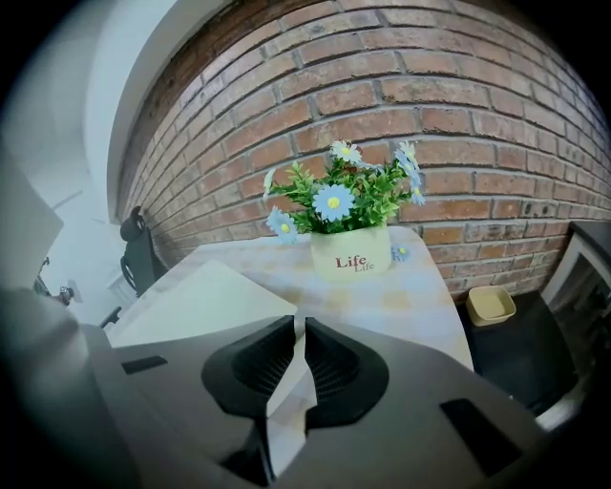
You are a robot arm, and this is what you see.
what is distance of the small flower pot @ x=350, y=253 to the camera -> Somewhere near 17.6 cm.
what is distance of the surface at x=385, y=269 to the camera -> Somewhere near 19.1 cm.
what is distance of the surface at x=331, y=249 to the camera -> Somewhere near 18.3 cm.
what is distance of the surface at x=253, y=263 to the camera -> Somewhere near 33.2 cm.
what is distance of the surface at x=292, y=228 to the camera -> Somewhere near 14.6 cm.
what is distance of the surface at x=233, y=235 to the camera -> Somewhere near 46.4 cm.
